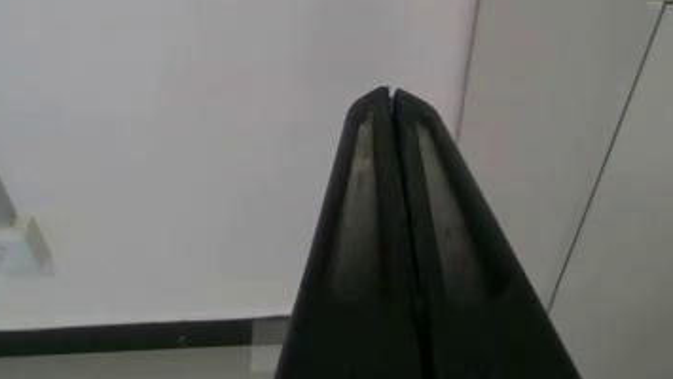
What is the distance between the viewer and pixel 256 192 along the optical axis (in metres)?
0.596

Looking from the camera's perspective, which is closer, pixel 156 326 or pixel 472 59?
pixel 472 59

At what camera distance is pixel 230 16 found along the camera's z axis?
1.521 feet

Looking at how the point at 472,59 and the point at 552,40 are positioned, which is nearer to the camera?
the point at 552,40

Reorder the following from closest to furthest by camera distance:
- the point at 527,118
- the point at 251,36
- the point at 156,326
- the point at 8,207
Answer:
the point at 527,118
the point at 251,36
the point at 8,207
the point at 156,326

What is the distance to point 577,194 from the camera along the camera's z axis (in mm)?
322

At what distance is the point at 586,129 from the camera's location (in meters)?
0.305

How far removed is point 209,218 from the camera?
0.617 metres

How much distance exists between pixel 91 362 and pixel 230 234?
0.882ft

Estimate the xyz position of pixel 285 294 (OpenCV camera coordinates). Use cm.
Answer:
(-5.9, 11.8, 72.0)

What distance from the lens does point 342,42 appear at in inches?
19.13

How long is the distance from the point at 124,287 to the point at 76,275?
1.98 inches

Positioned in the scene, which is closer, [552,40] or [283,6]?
[552,40]

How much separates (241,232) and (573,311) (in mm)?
348

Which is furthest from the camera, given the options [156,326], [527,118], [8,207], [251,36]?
[156,326]

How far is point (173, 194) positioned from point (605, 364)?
0.392m

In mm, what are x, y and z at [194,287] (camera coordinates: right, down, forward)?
(-157, 106, 694)

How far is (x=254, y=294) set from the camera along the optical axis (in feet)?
2.333

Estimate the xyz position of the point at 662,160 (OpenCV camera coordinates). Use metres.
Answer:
(0.155, -0.014, 0.294)

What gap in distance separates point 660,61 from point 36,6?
41.5 cm

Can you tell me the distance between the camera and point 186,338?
75.2 cm

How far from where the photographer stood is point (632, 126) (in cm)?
27.4

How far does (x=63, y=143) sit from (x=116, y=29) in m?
0.130
